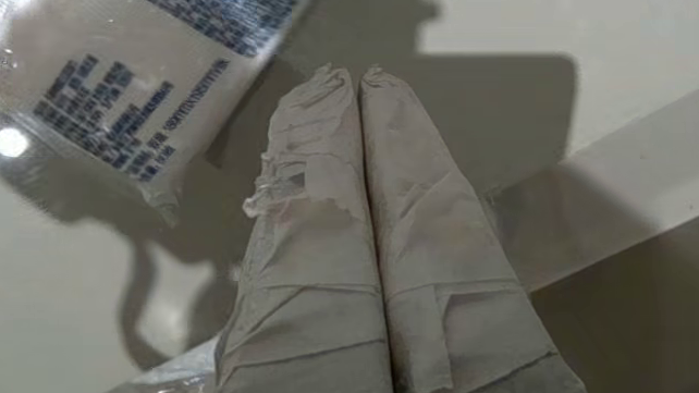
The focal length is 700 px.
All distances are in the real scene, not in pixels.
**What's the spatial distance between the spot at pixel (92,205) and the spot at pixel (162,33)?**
Best guess: 69 mm.

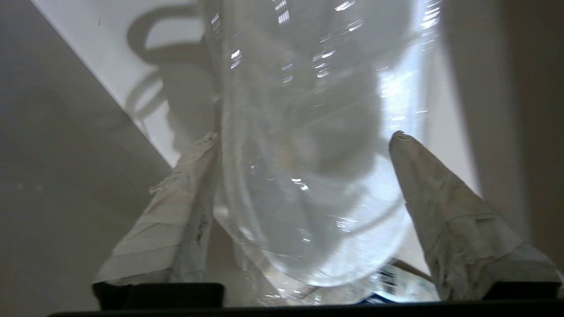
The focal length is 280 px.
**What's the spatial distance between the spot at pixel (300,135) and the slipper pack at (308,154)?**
Best guess: 13 mm.

